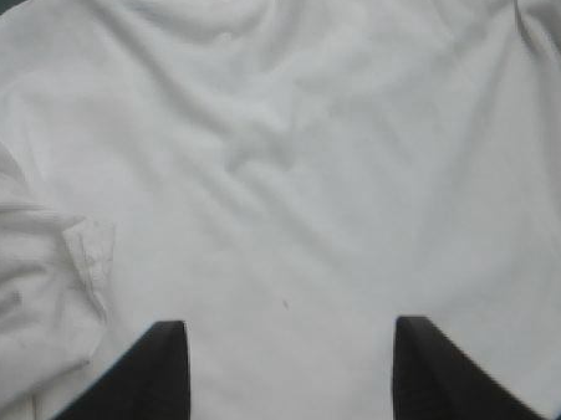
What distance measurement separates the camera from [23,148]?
30.1 cm

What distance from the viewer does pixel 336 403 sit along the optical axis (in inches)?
12.76

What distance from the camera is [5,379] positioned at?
10.45 inches

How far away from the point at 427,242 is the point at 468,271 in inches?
1.16

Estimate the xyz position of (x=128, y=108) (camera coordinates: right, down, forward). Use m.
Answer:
(-0.079, -0.053, 0.320)

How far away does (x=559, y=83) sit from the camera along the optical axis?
0.39 m

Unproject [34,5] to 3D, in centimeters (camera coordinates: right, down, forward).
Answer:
(-12.7, -10.5, 31.9)

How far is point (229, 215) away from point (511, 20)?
223 mm

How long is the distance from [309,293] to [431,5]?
193 millimetres

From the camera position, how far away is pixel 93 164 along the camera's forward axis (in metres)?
0.31

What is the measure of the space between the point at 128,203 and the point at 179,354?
213 mm

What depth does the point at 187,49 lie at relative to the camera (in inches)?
13.14

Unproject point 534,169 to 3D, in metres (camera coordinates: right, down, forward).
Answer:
(0.156, -0.025, 0.377)

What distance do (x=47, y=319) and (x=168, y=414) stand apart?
0.629ft

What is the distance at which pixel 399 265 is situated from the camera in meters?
0.34

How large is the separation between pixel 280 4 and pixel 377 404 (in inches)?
9.02

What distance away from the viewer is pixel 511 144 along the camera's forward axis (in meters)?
0.38

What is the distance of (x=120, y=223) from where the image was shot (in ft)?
1.01
